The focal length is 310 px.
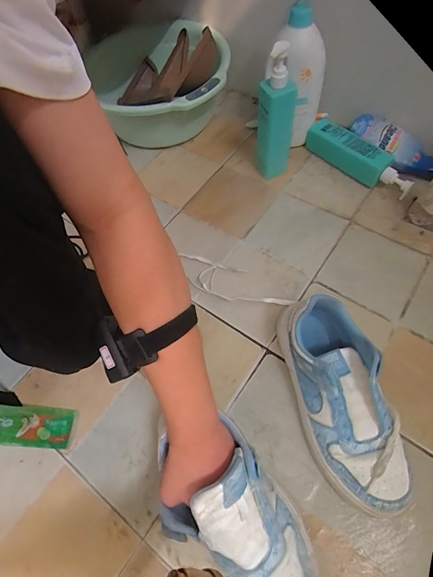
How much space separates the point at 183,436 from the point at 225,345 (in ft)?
0.701

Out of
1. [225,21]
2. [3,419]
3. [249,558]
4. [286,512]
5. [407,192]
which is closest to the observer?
[249,558]

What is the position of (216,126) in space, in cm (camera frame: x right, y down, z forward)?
(0.1, -41.7, 79.5)

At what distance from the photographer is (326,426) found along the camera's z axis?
394 millimetres

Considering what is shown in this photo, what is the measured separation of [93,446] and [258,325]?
0.309 meters

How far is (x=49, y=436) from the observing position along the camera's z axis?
0.457 meters

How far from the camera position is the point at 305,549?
346 millimetres

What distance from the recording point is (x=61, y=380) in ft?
1.643

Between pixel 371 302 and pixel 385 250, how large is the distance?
0.125 m

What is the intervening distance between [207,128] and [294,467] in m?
0.786

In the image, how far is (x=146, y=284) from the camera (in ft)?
0.903

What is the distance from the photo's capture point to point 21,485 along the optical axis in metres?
0.436

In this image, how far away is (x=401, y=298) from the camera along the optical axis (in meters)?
0.534

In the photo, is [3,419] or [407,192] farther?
[407,192]

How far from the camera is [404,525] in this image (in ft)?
1.280

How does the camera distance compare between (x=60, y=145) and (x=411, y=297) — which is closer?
(x=60, y=145)

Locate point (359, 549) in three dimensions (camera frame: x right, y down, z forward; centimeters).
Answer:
(17.4, 31.9, 37.8)

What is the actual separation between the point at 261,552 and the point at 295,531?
0.053 metres

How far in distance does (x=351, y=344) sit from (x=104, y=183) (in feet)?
1.227

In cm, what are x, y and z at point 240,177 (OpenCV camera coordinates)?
(5.4, -25.3, 70.8)

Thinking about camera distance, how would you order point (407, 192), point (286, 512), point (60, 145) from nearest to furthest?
point (60, 145) → point (286, 512) → point (407, 192)

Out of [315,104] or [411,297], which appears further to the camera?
[315,104]

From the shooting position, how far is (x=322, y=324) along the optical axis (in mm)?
477
